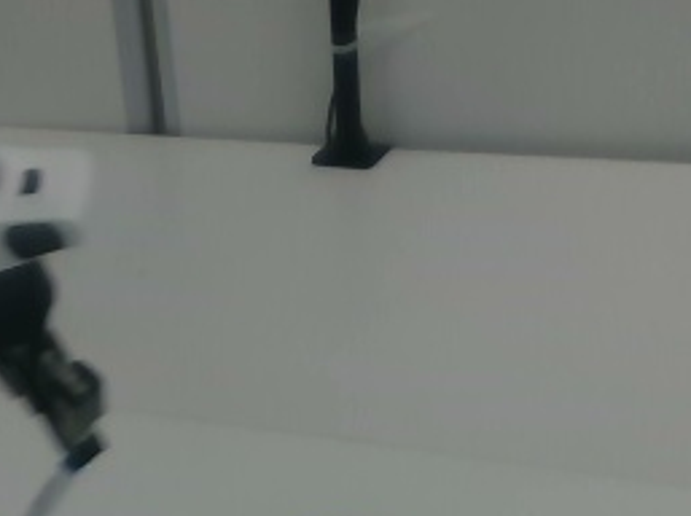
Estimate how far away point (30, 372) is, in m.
0.99
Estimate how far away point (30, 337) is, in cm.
96.5
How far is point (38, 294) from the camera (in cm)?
96.0
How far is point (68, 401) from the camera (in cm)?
96.8
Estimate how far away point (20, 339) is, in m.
0.96
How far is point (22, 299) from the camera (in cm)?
95.0
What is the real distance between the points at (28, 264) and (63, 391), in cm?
7.8
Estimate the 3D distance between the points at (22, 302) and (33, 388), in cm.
7.2
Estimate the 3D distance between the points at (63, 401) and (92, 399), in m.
0.03
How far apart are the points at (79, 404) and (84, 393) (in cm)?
0.8
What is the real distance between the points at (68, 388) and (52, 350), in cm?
2.6
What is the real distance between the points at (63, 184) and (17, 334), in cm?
10.0
